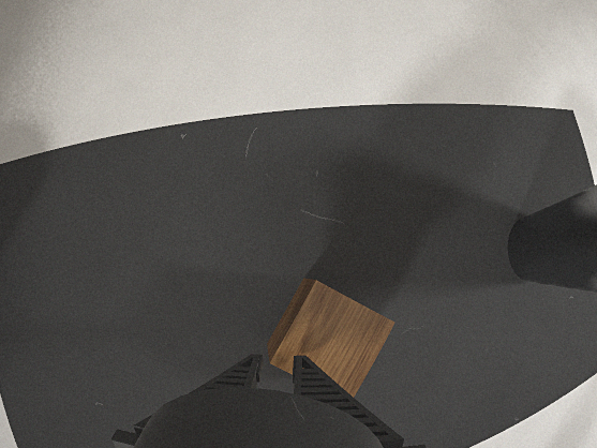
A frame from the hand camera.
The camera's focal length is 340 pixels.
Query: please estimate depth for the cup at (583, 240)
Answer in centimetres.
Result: 15.0 cm, roughly.
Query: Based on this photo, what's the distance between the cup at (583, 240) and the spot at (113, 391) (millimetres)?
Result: ~308 mm
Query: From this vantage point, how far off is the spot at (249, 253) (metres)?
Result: It's roughly 0.211 m from the lens.
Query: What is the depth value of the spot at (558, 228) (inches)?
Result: 6.9 in.
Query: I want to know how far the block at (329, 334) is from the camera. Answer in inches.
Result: It's 6.4 in away.
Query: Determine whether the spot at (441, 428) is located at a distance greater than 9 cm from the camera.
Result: yes
